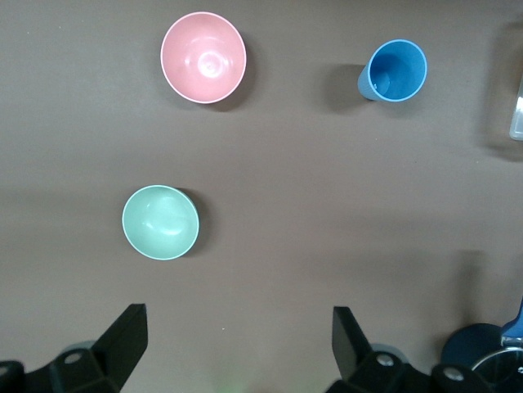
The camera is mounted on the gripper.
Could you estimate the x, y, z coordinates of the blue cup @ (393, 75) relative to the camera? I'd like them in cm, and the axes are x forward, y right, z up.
(52.8, 21.8, 20.5)

